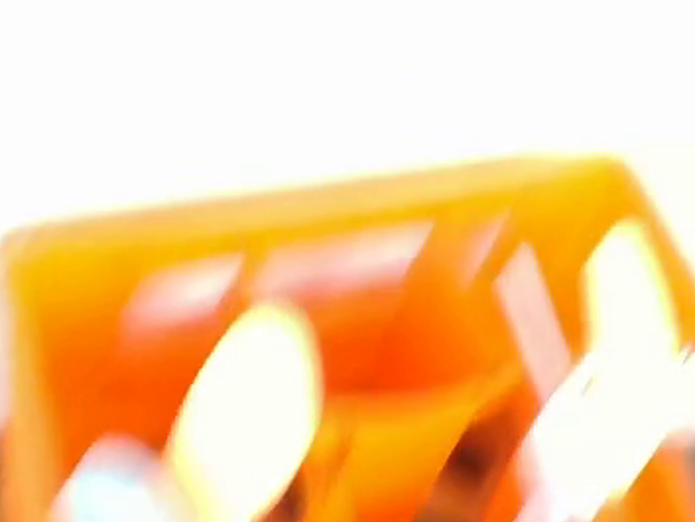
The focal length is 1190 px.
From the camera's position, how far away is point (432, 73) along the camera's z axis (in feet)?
1.48

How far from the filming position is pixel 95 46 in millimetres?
395

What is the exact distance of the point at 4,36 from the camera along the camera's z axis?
382 mm

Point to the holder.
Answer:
(373, 487)

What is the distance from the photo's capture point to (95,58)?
39.8 centimetres
